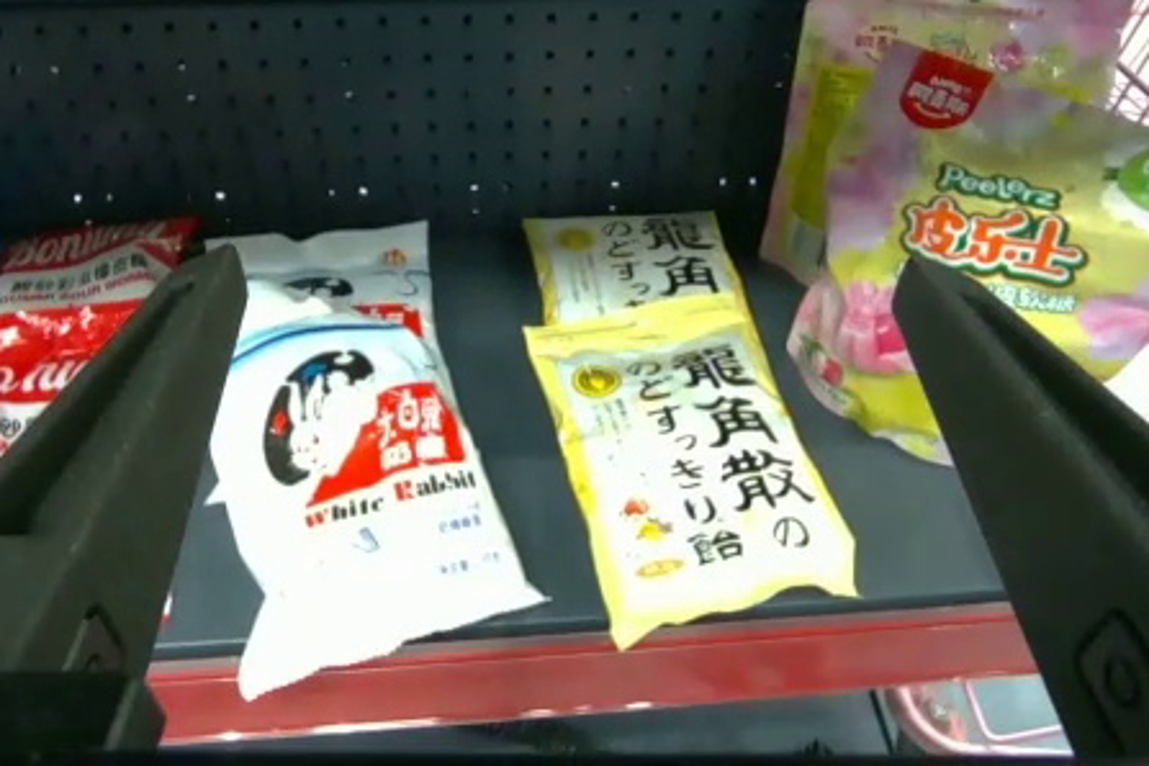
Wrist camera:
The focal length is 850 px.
Jaw opening for the flat packets @ (682, 420)?
The width across the flat packets @ (682, 420) works out to 10.8 cm.
distance from camera to the flat packets @ (682, 420)?
The estimated depth of the flat packets @ (682, 420) from the camera is 39.1 cm.
